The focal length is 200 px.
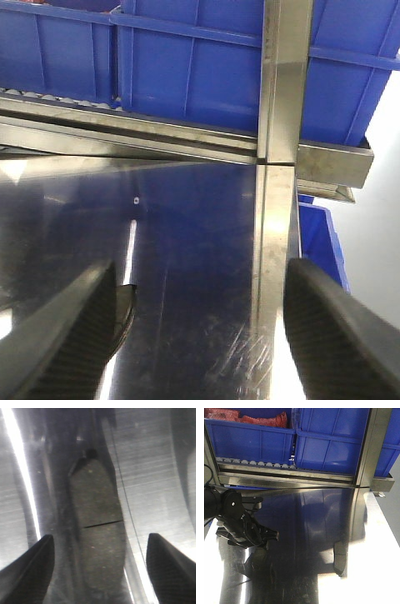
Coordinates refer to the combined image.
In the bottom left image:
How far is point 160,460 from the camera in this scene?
168 millimetres

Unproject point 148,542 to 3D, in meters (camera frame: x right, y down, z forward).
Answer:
(0.030, 0.022, 0.120)

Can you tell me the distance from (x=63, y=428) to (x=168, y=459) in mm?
90

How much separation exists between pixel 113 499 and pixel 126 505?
0.041 ft

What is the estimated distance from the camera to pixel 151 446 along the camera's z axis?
0.166 metres

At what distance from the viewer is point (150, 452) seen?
6.53 inches

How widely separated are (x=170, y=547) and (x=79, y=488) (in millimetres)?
86

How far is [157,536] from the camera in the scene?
0.380 feet

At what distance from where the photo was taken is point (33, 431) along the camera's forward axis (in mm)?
156

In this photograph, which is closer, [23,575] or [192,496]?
[23,575]

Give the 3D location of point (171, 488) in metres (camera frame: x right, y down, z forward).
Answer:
(0.063, -0.015, 0.172)

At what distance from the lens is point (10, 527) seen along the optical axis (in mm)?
164

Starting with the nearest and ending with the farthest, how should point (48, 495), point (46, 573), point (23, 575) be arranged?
point (23, 575) < point (46, 573) < point (48, 495)

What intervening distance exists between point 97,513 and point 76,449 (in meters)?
0.054

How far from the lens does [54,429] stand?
15.7 centimetres

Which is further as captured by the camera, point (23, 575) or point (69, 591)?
point (69, 591)

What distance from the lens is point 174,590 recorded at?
87 mm
